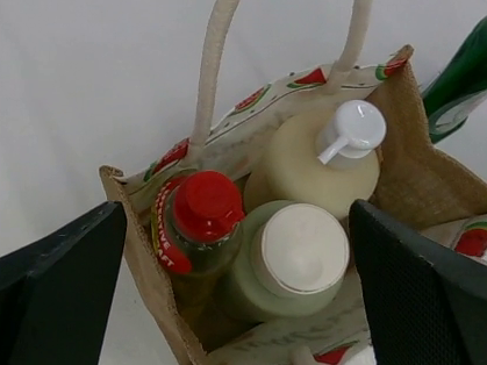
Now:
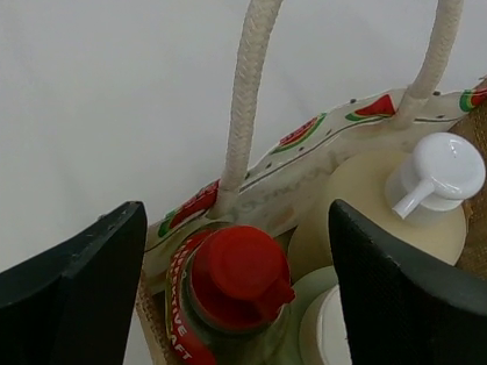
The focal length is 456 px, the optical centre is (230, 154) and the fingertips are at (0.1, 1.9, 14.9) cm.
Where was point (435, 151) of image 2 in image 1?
[348, 115]
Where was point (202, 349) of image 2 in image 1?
[182, 257]
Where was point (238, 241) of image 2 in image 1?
[206, 183]
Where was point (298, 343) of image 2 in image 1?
[249, 256]
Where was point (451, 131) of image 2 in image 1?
[366, 98]
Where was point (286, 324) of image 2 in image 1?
[240, 241]
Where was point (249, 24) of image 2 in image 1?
[211, 28]
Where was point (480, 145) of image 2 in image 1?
[391, 107]
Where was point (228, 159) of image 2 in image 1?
[196, 123]
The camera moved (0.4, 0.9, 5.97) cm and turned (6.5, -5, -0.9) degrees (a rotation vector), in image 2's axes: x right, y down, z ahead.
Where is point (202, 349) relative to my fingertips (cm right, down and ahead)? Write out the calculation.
Same point in image 1: (182, 257)
Lens distortion: small
With the camera's turn undone = (182, 257) rotated by (-6.5, 5, 0.9) degrees = (219, 312)
Disparity in y = 312 − 349 = -37 px
Pixels from centre = 312 − 154 = 158 px
Depth = (focal length × move down − pixels from centre × move ahead) ÷ disparity = (456 × 0.9 − 158 × 5.97) ÷ (-37) = (410.4 − 943.26) ÷ (-37) = -532.86 ÷ (-37) = 14.4 cm
Right of the camera = (x − centre x) × depth ÷ focal length = (202 − 230) × 14.4 ÷ 456 = -0.9 cm
Down from the camera = (y − centre y) × depth ÷ focal length = (349 − 154) × 14.4 ÷ 456 = 6.2 cm
From the fingertips = (right, down, depth) − fingertips = (-0.9, 6.2, 14.4) − (0.1, 1.9, 14.9) = (-1.0, 4.3, -0.5) cm
If I closed now, would that point be between the fingertips? no
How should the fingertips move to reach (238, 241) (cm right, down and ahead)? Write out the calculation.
Same point in image 1: (206, 183)
Lens distortion: small
With the camera's turn undone = (206, 183) rotated by (-6.5, 5, 0.9) degrees = (245, 235)
Disparity in x = 245 − 238 = 7 px, too small to triangulate
Estimated depth ≈ 12.7 cm
Right of the camera = (x − centre x) × depth ÷ focal length = (238 − 230) × 12.7 ÷ 456 = 0.2 cm
Down from the camera = (y − centre y) × depth ÷ focal length = (241 − 154) × 12.7 ÷ 456 = 2.4 cm
From the fingertips = (right, down, depth) − fingertips = (0.2, 2.4, 12.7) − (0.1, 1.9, 14.9) = (0.1, 0.5, -2.2) cm
If I closed now, would that point be between the fingertips? maybe
